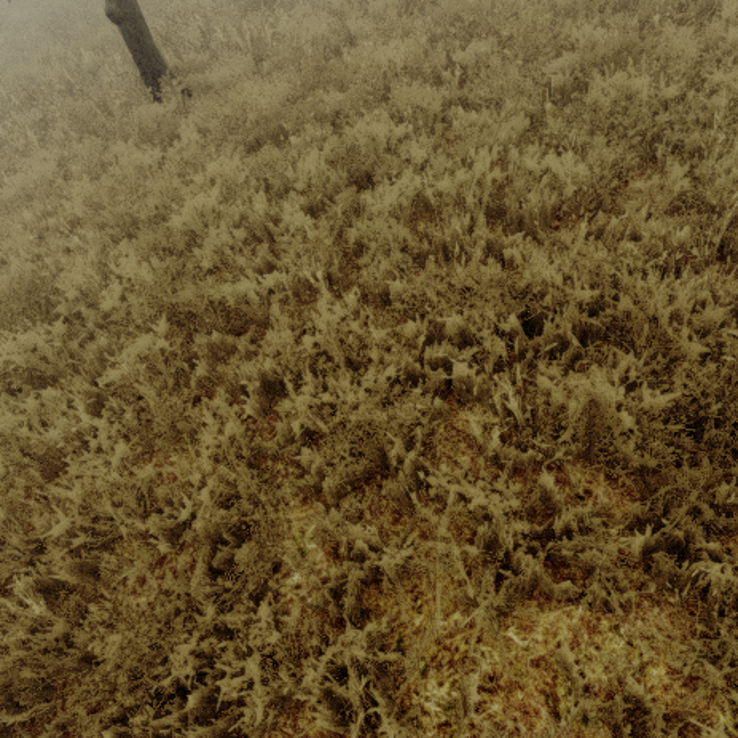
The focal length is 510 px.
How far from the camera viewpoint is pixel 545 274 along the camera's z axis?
3.38 m

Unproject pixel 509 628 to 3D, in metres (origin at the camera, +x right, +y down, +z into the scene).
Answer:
(0.69, 1.28, 2.74)

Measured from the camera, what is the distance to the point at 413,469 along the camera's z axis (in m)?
3.05

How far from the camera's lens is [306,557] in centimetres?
308

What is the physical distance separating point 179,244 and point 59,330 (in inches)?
51.2

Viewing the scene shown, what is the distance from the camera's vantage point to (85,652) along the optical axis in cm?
285

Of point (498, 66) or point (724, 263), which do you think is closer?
point (724, 263)

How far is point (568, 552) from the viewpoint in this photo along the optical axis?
103 inches

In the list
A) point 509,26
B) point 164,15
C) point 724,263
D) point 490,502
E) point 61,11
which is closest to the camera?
point 490,502

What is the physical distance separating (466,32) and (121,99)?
490 centimetres

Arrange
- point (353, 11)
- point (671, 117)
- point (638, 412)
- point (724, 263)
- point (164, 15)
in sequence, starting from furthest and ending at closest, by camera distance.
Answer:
1. point (164, 15)
2. point (353, 11)
3. point (671, 117)
4. point (724, 263)
5. point (638, 412)

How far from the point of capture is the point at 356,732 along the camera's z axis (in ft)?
7.58

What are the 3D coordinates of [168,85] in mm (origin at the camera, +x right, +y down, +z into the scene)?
(-2809, -3969, 6605)

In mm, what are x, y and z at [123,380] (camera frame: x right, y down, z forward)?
(-1863, 75, 3746)

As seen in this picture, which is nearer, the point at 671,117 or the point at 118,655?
the point at 118,655

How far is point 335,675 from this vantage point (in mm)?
2586

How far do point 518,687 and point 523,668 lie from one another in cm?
8

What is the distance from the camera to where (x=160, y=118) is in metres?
6.39

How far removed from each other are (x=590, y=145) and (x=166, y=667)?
4.76 metres

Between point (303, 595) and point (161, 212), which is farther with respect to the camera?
point (161, 212)

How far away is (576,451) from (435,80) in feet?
16.3

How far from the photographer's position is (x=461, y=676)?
2.66 metres

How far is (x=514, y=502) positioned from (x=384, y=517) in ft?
2.47
